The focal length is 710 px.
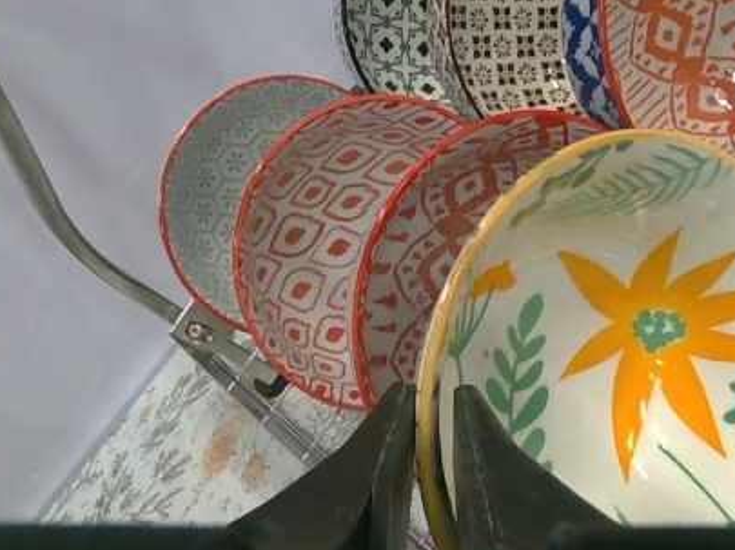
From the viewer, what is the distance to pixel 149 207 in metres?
0.50

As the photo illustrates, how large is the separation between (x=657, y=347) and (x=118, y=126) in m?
0.40

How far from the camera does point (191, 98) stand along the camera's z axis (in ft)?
1.63

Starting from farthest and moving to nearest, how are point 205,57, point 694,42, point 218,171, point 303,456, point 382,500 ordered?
point 205,57 → point 303,456 → point 218,171 → point 694,42 → point 382,500

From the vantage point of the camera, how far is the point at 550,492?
8.7 cm

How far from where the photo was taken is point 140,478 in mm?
453

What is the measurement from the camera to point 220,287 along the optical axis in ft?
1.06

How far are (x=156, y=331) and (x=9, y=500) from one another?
0.500 feet

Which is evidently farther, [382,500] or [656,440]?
[656,440]

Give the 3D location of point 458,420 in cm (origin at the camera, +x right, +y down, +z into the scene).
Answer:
(1.6, 2.6, 12.2)

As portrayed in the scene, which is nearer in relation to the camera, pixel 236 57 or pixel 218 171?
pixel 218 171

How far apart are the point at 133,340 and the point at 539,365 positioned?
40.3 cm

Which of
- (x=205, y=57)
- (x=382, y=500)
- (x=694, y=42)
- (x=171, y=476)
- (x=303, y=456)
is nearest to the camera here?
(x=382, y=500)

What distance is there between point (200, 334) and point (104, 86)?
20.9cm

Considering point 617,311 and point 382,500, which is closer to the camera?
point 382,500

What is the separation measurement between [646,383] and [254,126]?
198 mm

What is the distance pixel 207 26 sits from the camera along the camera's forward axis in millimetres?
488

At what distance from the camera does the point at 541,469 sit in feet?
0.31

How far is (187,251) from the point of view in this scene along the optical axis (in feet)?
1.05

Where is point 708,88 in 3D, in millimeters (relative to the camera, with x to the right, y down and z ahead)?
(137, -76, 274)

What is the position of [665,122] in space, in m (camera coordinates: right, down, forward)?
(0.120, -0.062, 0.277)

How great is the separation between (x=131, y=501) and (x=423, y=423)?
1.218 feet

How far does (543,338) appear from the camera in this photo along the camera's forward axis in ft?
0.59
